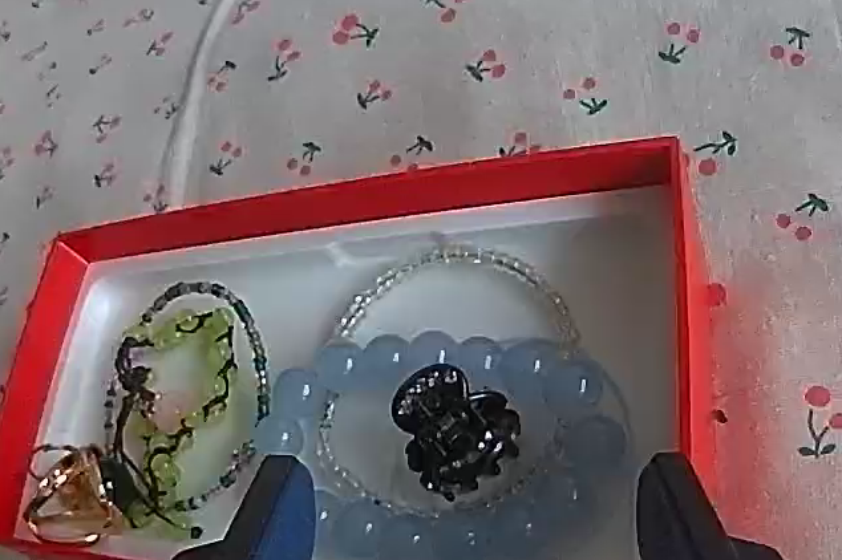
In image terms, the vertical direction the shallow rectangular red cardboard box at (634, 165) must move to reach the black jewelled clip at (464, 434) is down.
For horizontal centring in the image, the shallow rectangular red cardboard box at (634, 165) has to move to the left.
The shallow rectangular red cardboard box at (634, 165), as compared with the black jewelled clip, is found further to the right in the image.
